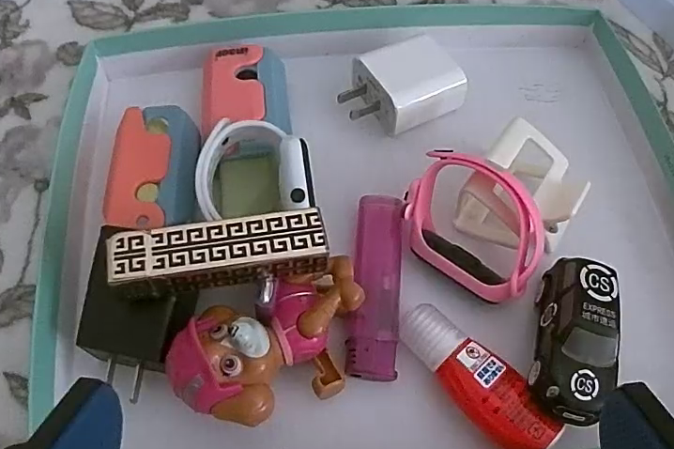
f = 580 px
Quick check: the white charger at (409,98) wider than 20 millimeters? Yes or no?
Yes
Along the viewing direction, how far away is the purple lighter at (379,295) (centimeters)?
22.9 centimeters
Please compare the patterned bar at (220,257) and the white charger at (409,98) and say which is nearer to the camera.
The patterned bar
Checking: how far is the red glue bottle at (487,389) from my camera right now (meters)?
0.200 meters
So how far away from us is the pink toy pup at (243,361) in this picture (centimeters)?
19.3 centimeters
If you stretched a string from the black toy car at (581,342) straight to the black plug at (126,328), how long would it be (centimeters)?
16.8 centimeters
